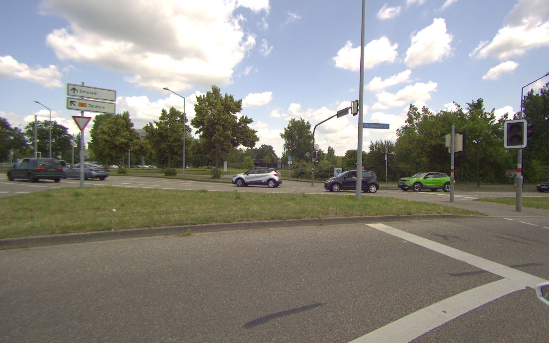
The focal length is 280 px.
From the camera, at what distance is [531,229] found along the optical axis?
6.75 m

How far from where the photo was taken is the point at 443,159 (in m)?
32.3

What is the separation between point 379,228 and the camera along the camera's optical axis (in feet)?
21.4

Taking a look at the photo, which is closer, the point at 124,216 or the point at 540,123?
the point at 124,216

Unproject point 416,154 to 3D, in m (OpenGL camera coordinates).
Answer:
(15.43, 2.05, -31.11)

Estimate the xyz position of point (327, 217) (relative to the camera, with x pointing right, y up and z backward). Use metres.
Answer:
(1.32, -1.10, -7.35)

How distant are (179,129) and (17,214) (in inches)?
1272

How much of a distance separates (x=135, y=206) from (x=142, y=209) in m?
0.59

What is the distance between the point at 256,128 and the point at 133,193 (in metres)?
24.9

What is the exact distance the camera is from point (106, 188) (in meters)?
11.7

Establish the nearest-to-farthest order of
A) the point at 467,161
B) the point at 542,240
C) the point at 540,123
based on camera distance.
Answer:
the point at 542,240, the point at 540,123, the point at 467,161

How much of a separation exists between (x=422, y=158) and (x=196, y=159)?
59301 millimetres

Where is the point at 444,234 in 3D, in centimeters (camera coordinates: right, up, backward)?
(361, -127, -605)

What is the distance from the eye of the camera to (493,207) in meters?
10.3

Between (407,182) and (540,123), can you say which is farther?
(540,123)

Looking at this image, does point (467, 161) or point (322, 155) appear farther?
point (322, 155)

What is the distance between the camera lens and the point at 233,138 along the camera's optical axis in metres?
34.9

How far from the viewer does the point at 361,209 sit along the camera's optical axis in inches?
310

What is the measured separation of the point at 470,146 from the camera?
26.3m

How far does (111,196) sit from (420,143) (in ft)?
95.8

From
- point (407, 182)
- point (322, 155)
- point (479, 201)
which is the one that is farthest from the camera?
point (322, 155)

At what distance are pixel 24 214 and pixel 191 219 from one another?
11.8 feet

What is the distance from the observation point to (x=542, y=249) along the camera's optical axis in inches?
206
